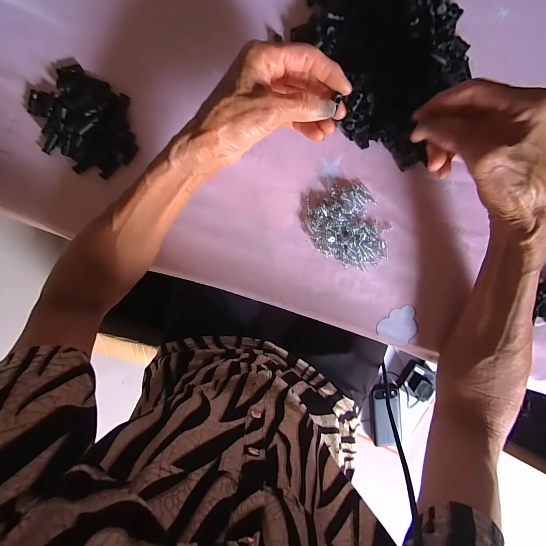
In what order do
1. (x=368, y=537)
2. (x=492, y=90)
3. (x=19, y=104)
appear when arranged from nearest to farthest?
(x=492, y=90)
(x=368, y=537)
(x=19, y=104)

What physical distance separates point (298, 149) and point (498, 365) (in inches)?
11.59

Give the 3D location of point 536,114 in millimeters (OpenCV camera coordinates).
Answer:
(184, -111, 204)

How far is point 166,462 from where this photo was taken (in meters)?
0.242

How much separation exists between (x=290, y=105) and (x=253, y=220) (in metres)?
0.124

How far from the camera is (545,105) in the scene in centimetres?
20.2

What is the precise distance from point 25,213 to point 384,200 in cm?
39.5

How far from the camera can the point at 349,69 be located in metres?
0.283

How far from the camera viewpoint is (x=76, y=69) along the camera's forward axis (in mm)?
304

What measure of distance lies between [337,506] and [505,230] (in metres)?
0.300

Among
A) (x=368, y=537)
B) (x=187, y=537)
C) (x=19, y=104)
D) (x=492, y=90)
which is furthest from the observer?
(x=19, y=104)

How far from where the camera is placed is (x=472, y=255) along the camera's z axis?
323 mm

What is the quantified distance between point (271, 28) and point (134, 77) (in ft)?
0.503

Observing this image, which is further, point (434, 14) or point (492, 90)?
point (434, 14)

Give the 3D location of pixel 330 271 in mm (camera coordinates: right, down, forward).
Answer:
(64, -1, 328)

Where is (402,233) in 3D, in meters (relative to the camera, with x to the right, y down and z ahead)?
(0.143, -0.044, 0.322)

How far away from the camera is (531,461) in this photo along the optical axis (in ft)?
3.079

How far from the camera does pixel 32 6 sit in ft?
1.012

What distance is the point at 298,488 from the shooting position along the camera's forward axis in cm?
26.0

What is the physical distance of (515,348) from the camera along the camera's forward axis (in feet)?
0.895

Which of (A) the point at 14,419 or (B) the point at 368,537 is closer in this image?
(A) the point at 14,419

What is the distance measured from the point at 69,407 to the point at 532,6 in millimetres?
575

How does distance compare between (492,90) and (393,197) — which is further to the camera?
(393,197)
